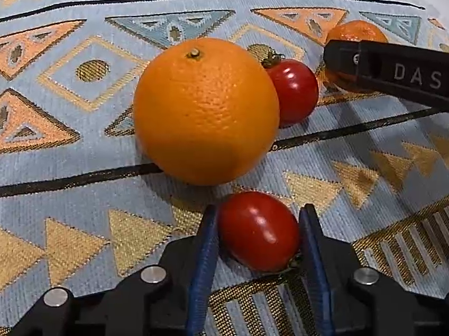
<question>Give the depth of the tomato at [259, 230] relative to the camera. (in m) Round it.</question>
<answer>0.11 meters</answer>
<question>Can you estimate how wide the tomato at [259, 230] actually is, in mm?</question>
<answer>32 millimeters</answer>
